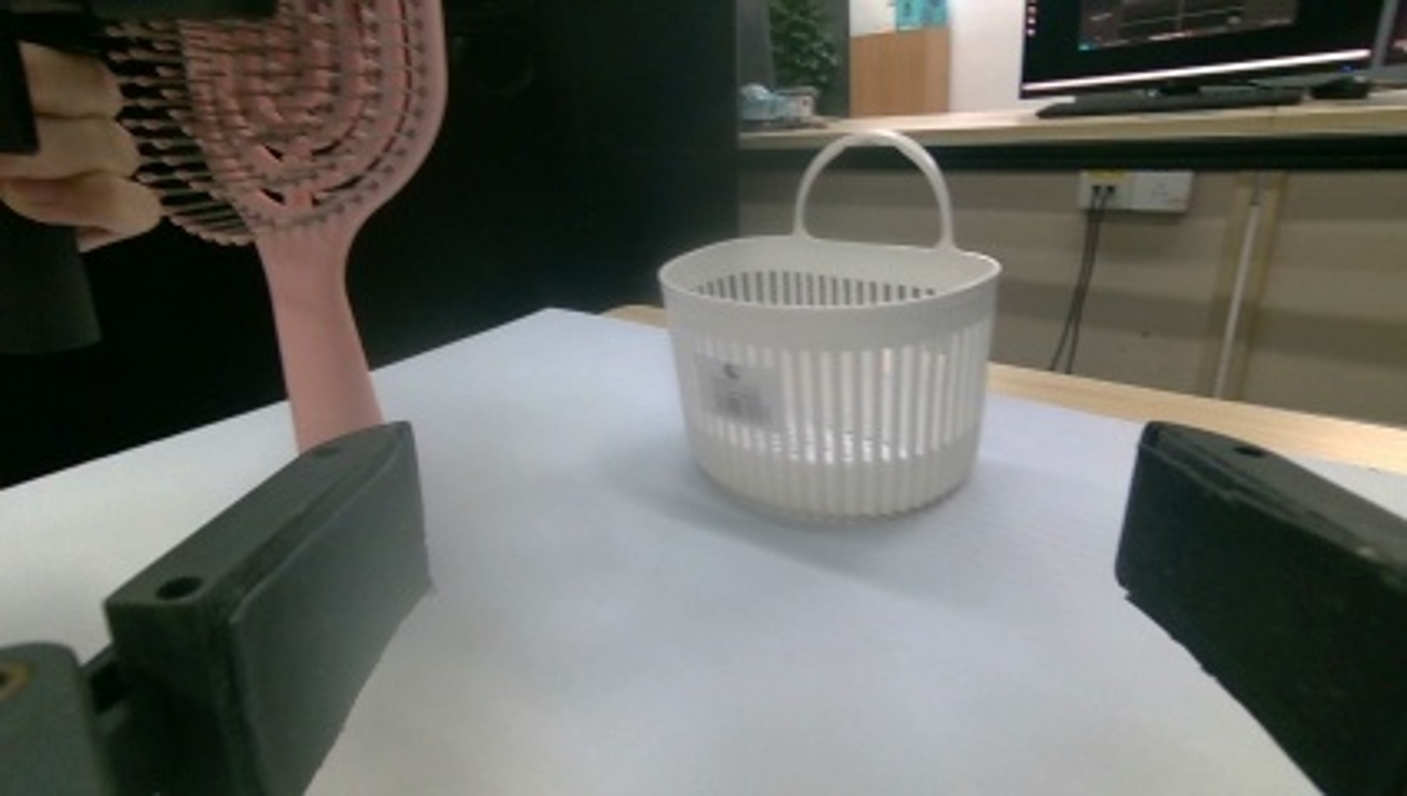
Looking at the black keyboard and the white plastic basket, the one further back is the black keyboard.
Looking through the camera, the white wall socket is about 124.7 centimetres away.
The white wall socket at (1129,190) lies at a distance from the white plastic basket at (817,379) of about 123.7 centimetres.
